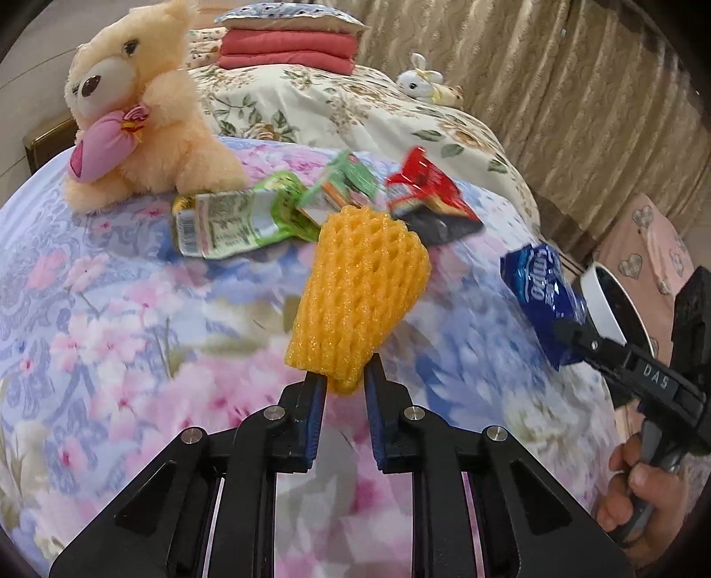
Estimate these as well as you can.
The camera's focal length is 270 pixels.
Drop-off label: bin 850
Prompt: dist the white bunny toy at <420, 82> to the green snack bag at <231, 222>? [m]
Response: 1.015 m

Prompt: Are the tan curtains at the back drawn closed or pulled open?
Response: Drawn closed

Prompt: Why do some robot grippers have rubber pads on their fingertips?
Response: Rubber pads add friction, so the gripper can hold things without squeezing as hard.

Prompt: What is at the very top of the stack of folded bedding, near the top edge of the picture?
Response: A pillow

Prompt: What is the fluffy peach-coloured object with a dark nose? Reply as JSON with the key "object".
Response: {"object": "teddy bear"}

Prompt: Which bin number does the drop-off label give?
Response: Bin 850

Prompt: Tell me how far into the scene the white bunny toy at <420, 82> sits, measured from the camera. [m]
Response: 0.772 m

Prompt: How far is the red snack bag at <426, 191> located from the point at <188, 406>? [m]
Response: 0.193 m

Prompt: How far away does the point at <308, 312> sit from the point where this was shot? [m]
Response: 0.101 m

